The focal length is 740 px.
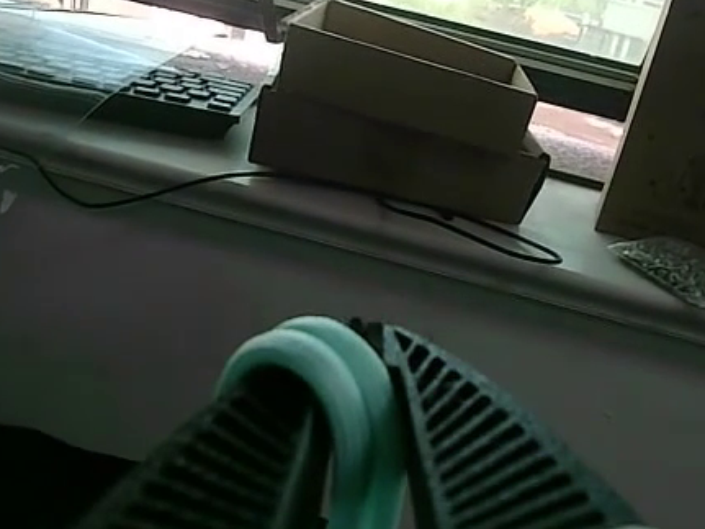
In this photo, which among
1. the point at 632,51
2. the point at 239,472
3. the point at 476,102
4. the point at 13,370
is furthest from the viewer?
the point at 632,51

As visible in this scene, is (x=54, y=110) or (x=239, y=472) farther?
(x=54, y=110)

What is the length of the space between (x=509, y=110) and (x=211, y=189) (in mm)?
199

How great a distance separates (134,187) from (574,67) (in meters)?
0.524

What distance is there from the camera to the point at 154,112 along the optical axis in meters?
0.531

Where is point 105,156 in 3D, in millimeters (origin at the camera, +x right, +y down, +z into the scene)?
(-161, -71, 494)

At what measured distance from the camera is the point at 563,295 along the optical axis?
1.564 ft

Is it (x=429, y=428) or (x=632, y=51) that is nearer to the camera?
(x=429, y=428)

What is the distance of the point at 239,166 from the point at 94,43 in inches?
8.77

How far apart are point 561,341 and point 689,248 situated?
116 millimetres

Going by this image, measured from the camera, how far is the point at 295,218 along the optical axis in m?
0.488

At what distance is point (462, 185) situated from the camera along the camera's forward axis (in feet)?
1.630

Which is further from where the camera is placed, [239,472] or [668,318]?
[668,318]

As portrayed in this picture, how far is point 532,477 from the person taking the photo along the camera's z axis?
93 millimetres

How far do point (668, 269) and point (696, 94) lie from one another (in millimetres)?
120

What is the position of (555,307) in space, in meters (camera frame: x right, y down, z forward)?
(0.134, 0.028, 0.486)

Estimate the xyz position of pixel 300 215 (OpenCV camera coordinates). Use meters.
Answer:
(-0.034, -0.032, 0.486)

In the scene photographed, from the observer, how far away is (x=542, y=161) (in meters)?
0.486

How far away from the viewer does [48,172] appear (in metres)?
0.506

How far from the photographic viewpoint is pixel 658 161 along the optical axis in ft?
1.666

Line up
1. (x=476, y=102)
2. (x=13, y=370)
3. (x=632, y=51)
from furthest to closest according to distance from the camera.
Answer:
(x=632, y=51) > (x=13, y=370) > (x=476, y=102)

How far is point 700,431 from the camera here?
0.506 metres

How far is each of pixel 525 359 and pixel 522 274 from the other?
0.224 feet
